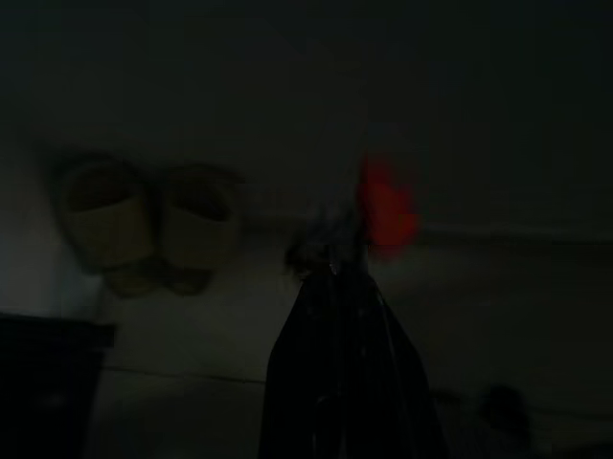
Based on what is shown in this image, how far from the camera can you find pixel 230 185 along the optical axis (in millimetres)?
509

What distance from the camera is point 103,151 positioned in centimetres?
45.2

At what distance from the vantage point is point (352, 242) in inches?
4.81

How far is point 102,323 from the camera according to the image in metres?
0.600

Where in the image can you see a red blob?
(386, 211)

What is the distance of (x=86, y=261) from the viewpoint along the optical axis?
0.522m

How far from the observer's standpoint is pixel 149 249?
1.751 feet

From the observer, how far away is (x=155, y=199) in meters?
0.512

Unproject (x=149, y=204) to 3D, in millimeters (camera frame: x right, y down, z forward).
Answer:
(-209, -35, 508)

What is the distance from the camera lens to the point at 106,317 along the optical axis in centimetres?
61.1
